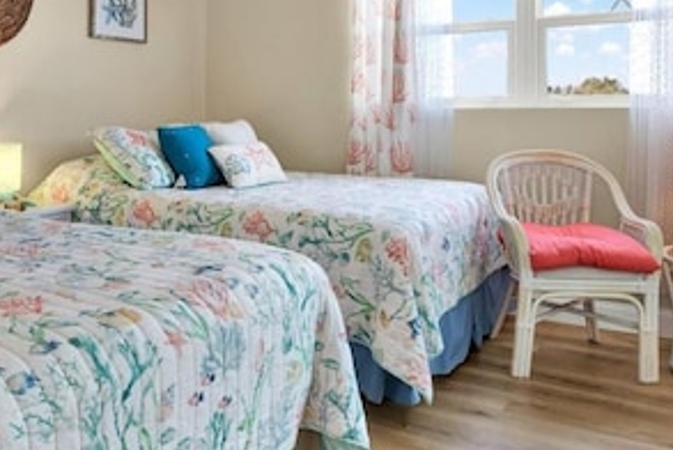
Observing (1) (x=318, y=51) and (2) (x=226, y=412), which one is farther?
(1) (x=318, y=51)

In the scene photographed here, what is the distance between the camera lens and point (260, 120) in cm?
456

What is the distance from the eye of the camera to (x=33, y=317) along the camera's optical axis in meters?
1.21

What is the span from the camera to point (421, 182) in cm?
366

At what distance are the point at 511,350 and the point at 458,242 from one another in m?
0.73

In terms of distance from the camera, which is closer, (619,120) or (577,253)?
(577,253)

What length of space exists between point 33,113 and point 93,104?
0.43 metres

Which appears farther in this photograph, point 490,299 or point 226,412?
point 490,299

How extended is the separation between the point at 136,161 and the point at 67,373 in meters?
2.29

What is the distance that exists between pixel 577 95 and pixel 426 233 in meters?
1.60

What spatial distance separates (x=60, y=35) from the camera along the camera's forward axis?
3473 mm

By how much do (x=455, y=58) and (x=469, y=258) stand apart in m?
1.41

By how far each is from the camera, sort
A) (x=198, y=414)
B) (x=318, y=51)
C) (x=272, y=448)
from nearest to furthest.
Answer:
1. (x=198, y=414)
2. (x=272, y=448)
3. (x=318, y=51)

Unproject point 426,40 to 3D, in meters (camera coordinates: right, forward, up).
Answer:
(0.49, 3.90, 1.05)

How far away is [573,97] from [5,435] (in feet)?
11.3

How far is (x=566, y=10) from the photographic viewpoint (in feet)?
12.4

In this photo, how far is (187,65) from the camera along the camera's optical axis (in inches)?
178

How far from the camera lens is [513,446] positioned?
2501 mm

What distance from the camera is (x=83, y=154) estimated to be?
3.74 m

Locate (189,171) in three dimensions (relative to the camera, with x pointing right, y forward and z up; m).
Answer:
(-0.75, 3.38, 0.27)

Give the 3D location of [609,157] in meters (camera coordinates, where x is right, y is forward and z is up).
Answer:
(1.35, 3.74, 0.37)

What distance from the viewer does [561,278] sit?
10.0 feet

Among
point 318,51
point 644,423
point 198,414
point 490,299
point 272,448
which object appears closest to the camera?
point 198,414
